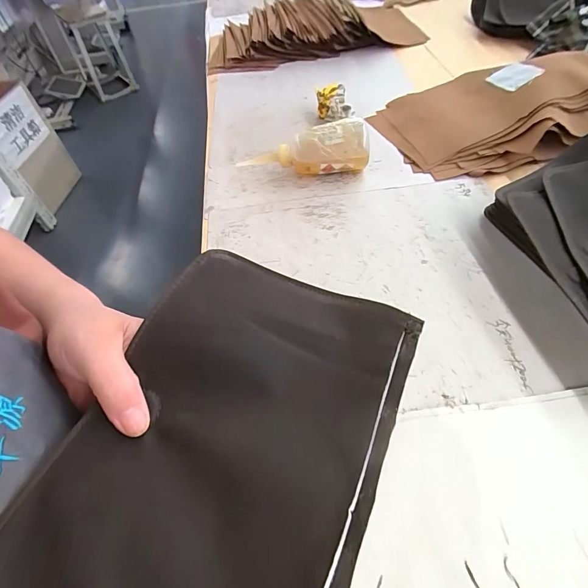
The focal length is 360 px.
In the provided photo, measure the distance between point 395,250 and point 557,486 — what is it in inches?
10.00

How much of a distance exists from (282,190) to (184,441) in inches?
14.76

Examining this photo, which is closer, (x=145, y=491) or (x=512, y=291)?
(x=145, y=491)

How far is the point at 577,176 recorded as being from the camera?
0.381 m

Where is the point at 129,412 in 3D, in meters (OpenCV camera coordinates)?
(-0.084, 0.061, 0.182)

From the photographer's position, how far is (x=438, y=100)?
1.874 feet

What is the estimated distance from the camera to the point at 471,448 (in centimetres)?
27.5

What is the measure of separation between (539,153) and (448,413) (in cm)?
38.6

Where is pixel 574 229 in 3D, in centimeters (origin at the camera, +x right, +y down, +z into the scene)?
(27.9, -6.4, 35.5)

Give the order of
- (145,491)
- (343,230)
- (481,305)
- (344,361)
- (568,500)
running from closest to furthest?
1. (145,491)
2. (344,361)
3. (568,500)
4. (481,305)
5. (343,230)

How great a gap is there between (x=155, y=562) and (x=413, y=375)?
235mm

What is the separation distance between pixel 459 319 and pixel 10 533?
1.164 feet

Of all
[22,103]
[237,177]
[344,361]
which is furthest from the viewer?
[22,103]

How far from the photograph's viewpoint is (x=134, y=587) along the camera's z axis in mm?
150

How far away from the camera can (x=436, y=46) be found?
0.788 metres

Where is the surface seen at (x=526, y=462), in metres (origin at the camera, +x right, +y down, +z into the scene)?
(0.175, 0.127, 0.268)

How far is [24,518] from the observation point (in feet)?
0.516

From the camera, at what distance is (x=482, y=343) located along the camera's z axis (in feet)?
1.092

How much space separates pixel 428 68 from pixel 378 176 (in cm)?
50.3

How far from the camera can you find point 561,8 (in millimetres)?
683

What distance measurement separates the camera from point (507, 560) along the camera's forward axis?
23.2 cm

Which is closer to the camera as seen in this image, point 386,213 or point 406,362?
point 406,362

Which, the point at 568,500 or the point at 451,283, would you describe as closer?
the point at 568,500
